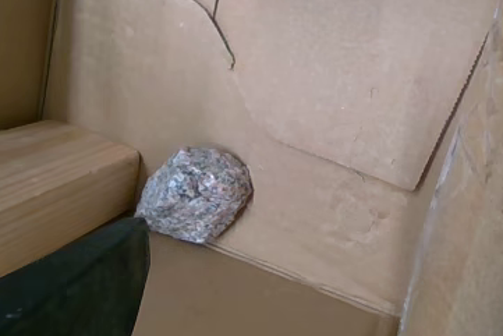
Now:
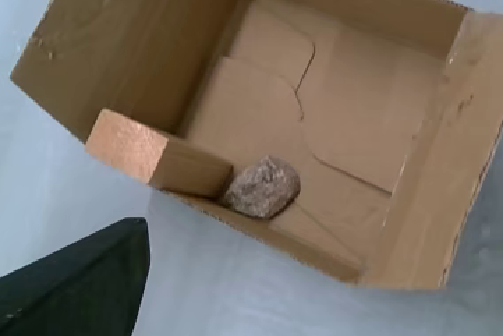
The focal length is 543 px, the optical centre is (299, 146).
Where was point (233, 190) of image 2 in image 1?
[143, 211]
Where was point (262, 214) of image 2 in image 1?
[199, 239]
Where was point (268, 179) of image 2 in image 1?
[191, 194]
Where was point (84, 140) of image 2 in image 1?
out of view
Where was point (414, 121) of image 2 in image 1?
[439, 51]
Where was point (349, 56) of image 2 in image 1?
out of view
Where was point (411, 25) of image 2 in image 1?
out of view
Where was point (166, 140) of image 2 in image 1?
out of view
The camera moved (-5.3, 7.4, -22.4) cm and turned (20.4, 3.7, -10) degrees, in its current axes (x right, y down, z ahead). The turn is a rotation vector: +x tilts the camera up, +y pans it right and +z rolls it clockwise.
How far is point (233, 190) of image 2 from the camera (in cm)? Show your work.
Same point in image 1: (143, 211)
Lens distortion: small
Without the rotation = (143, 211) rotated by (-20.4, -3.7, 10) degrees = (56, 391)
Parallax in y = 391 - 190 = 201 px
Pixels from centre = 391 - 146 = 245 px
Depth = (focal length * move down - pixels from centre * move ahead) / parallax = (543 * 7.4 - 245 * (-22.4)) / 201 = (4018.2 - (-5488)) / 201 = 9506.2 / 201 = 47.3 cm
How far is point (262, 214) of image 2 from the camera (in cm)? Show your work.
Same point in image 1: (199, 239)
Lens distortion: small
Without the rotation = (199, 239) rotated by (-20.4, -3.7, 10) degrees = (111, 437)
Parallax in y = 437 - 214 = 223 px
Pixels from centre = 437 - 146 = 291 px
Depth = (focal length * move down - pixels from centre * move ahead) / parallax = (543 * 7.4 - 291 * (-22.4)) / 223 = (4018.2 - (-6518.4)) / 223 = 10536.6 / 223 = 47.2 cm
